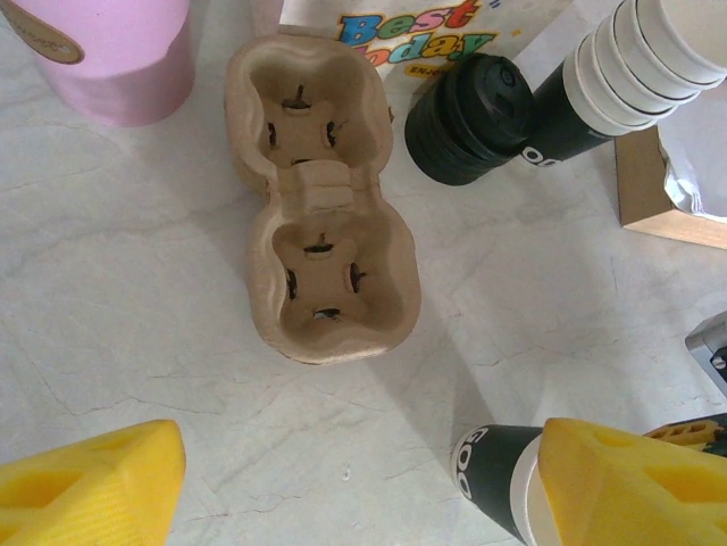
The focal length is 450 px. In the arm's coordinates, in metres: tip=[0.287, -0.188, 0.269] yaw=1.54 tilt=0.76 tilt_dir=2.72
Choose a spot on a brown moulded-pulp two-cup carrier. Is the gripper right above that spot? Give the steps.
Brown moulded-pulp two-cup carrier: at (334, 289)
Spot straight below the gripper: (242, 400)
Gap right in the picture ≈ 0.057 m
Gap up in the picture ≈ 0.077 m
Picture right, in the arm's axes = (cos(yaw), sin(yaw)) = (cos(1.54), sin(1.54)) = (0.031, 1.000)
Picture up, in the arm's axes = (-sin(yaw), cos(yaw)) = (-1.000, 0.031)
Move = gap right × picture right + gap up × picture up = 0.057 × (0.031, 1.000) + 0.077 × (-1.000, 0.031) = (-0.075, 0.059) m
Goal = tip + move = (0.287, -0.188) + (-0.075, 0.059) = (0.212, -0.129) m
Distance to move = √((-0.075)² + 0.059²) = 0.095 m
Lined up (within 0.02 m)? 0.095 ≥ 0.02, so no
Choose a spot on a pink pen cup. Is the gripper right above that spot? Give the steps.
Pink pen cup: at (115, 57)
Spot straight below the gripper: (242, 400)
Gap right in the picture ≈ -0.092 m
Gap up in the picture ≈ 0.198 m
Picture right, in the arm's axes = (cos(yaw), sin(yaw)) = (cos(1.54), sin(1.54)) = (0.031, 1.000)
Picture up, in the arm's axes = (-sin(yaw), cos(yaw)) = (-1.000, 0.031)
Move = gap right × picture right + gap up × picture up = -0.092 × (0.031, 1.000) + 0.198 × (-1.000, 0.031) = (-0.201, -0.086) m
Goal = tip + move = (0.287, -0.188) + (-0.201, -0.086) = (0.086, -0.274) m
Distance to move = √((-0.201)² + (-0.086)²) = 0.219 m
Lined up (within 0.02 m)? 0.219 ≥ 0.02, so no
